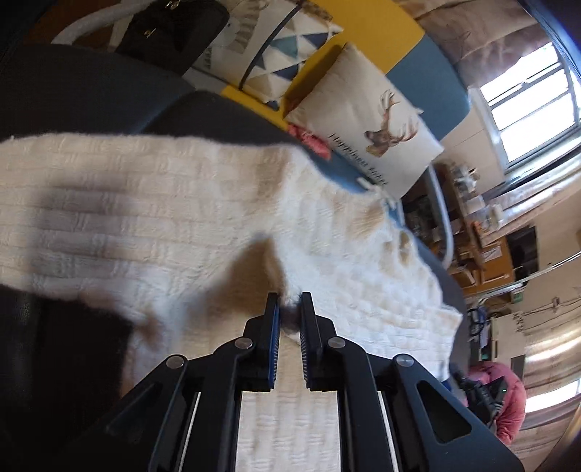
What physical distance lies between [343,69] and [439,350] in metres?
0.691

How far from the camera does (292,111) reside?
0.561 m

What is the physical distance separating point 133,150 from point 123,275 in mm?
87

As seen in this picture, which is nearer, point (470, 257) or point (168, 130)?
point (168, 130)

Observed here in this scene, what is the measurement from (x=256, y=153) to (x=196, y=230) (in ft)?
0.277

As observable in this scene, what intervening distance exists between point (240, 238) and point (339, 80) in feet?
1.896

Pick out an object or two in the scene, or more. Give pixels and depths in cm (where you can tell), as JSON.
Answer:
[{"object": "window", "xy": [526, 105]}, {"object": "black handbag", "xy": [170, 32]}, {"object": "deer cushion", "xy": [367, 123], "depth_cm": 54.0}, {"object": "cream knit sweater", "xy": [189, 217], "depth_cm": 13.3}, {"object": "cluttered wooden shelf", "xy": [472, 232], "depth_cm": 86.8}]

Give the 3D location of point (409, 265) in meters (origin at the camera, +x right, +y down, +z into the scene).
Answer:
(0.177, 0.035, 0.286)

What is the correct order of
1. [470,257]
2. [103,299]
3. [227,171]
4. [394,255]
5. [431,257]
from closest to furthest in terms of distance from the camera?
[103,299] < [227,171] < [394,255] < [431,257] < [470,257]

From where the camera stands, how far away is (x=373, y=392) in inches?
1.99

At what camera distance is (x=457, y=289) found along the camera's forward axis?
47.9cm

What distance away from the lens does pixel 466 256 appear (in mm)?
1083

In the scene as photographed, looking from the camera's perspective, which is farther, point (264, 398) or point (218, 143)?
point (218, 143)

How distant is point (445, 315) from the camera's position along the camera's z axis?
316 mm

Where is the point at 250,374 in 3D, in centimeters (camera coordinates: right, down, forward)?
(-1.2, 4.5, 6.5)

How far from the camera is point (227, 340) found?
0.404 feet

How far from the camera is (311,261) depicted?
0.586ft

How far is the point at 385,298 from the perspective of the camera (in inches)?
8.66
